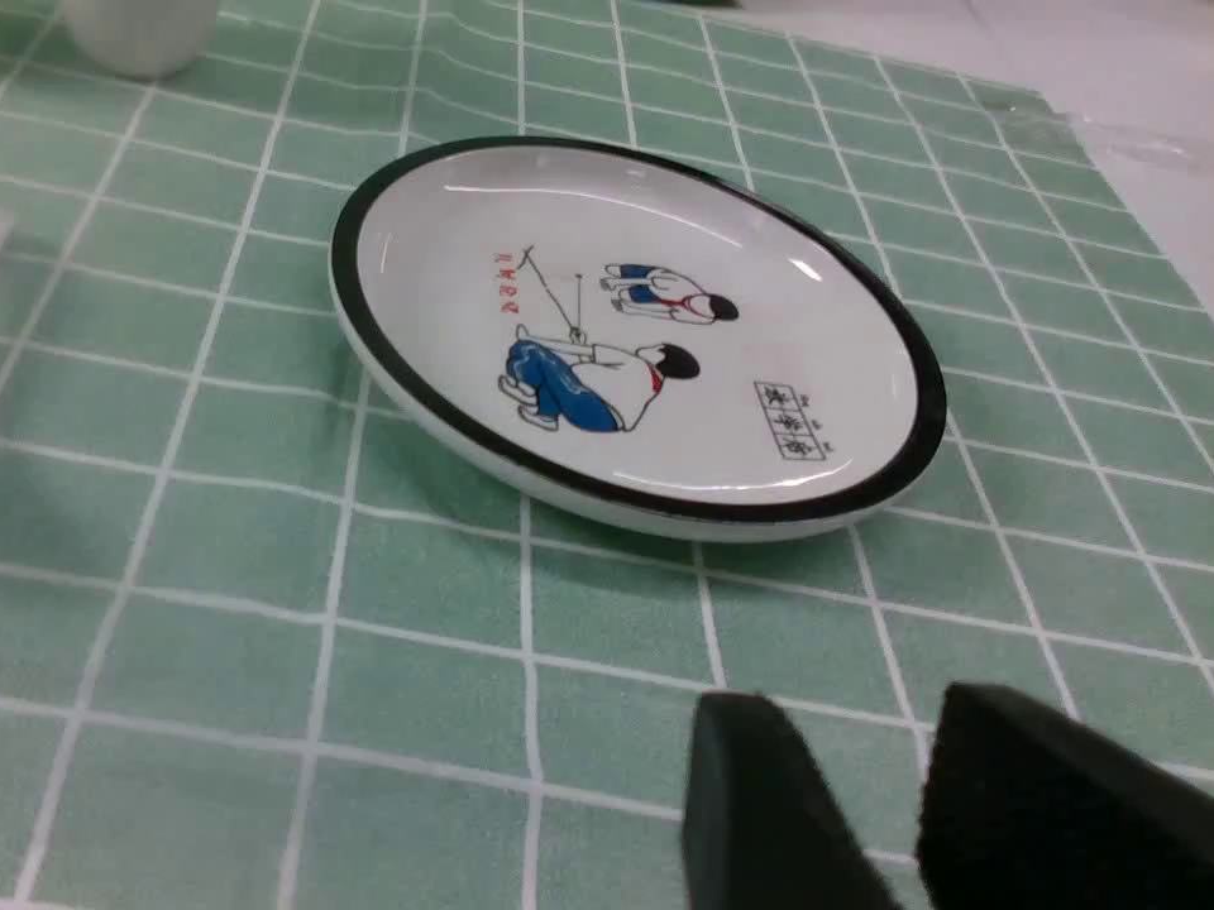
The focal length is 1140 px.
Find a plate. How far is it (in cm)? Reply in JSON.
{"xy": [612, 324], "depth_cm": 37.4}
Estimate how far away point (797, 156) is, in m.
0.506
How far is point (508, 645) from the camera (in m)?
0.277
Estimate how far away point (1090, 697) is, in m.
0.306
